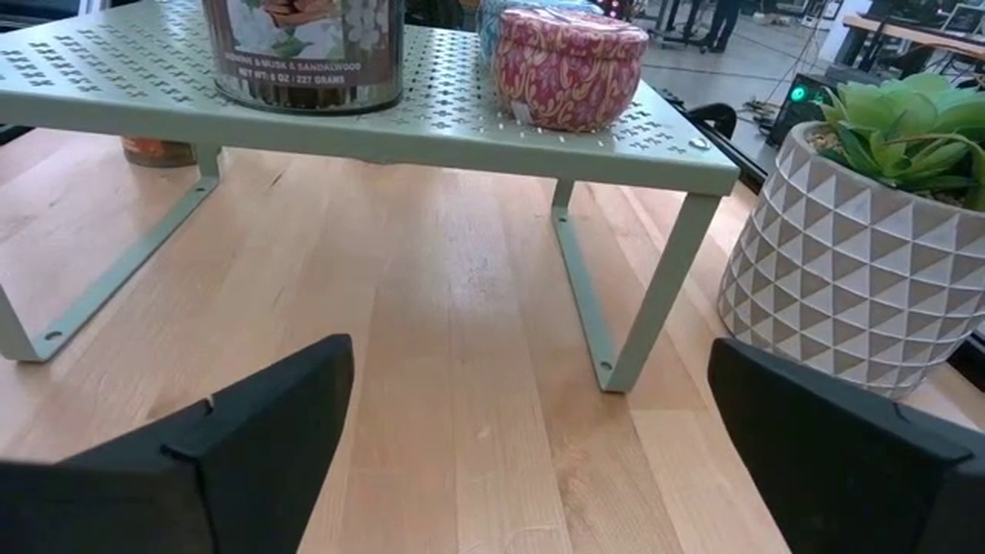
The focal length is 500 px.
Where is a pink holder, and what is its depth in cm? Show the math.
Pixel: (570, 53)
Endpoints: (494, 58), (637, 82)
Span in pixels = sqrt((637 - 494)^2 + (82 - 58)^2) = 145 px
True span: about 5.8 cm
Depth = focal length * true span / span in pixels = 500 * 5.8 / 145 = 20.0 cm
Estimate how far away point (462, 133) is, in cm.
18.8
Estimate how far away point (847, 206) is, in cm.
24.7
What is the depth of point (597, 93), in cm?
19.3
